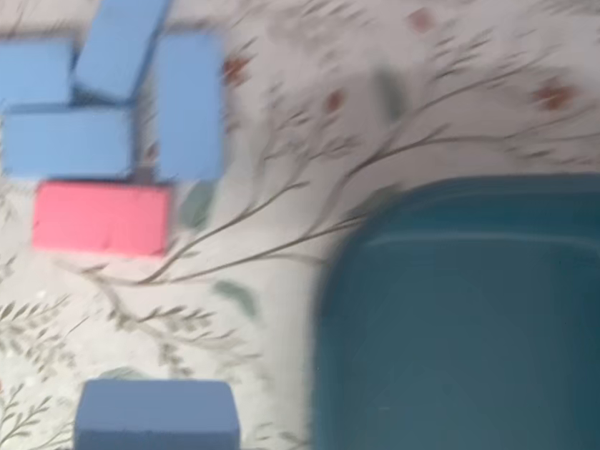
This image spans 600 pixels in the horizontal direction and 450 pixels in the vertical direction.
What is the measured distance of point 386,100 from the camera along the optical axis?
239 millimetres

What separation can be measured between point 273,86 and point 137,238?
0.302 feet

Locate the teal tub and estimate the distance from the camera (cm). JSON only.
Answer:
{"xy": [513, 384], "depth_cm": 24.0}

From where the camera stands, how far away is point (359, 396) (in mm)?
227

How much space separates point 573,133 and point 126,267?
0.674 ft

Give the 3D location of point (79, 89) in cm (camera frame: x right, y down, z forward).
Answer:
(-10.1, -5.9, 20.3)

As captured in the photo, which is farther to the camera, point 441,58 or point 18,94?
point 441,58

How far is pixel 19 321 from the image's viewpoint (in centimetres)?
20.3

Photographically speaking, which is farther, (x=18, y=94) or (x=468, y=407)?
(x=468, y=407)

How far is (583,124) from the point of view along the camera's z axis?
0.25m

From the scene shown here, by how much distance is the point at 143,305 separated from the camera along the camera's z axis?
0.22 m

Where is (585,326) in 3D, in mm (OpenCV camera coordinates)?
(112, 39, 247)

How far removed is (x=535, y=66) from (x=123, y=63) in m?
0.18

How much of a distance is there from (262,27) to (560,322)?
0.574 ft

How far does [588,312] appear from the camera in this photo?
0.25 meters

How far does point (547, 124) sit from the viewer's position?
25.1cm

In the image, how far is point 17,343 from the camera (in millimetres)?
203

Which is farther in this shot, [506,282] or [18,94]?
[506,282]
